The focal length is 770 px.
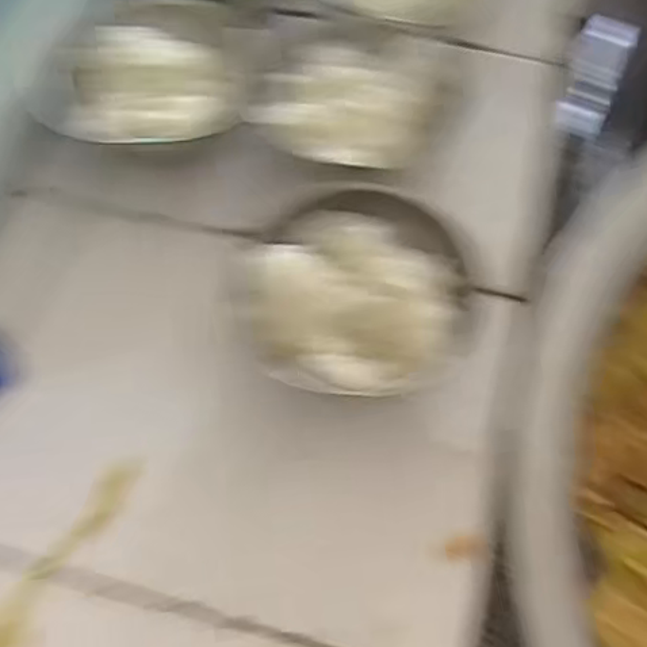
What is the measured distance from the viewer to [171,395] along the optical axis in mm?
524

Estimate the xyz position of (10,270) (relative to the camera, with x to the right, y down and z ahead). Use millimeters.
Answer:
(-214, -37, 540)

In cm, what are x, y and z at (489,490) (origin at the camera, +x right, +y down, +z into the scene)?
(9.7, 9.8, 45.5)

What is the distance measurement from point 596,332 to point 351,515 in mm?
233

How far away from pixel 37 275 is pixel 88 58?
165 mm

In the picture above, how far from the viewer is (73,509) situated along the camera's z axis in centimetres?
46.7

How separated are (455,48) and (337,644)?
0.427 m

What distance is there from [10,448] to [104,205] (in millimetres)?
183

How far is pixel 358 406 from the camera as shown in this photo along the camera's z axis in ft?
1.545

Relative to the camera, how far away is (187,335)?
1.833 feet

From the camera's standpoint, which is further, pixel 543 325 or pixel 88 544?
pixel 543 325

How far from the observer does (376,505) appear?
454 mm

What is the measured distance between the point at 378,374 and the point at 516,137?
0.826 feet

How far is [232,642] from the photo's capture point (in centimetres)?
43.4

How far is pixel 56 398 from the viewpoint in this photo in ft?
1.699

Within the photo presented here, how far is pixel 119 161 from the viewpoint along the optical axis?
563 millimetres

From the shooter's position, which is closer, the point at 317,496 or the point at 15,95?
the point at 317,496

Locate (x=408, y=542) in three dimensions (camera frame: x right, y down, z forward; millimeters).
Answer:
(48, 124, 445)

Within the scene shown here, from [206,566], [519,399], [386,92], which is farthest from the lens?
[386,92]

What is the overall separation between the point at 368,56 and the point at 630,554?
0.405 metres

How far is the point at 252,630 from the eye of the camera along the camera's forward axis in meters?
0.435

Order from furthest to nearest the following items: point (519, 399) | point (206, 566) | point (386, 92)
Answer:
point (386, 92) > point (519, 399) > point (206, 566)

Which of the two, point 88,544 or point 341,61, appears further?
point 341,61
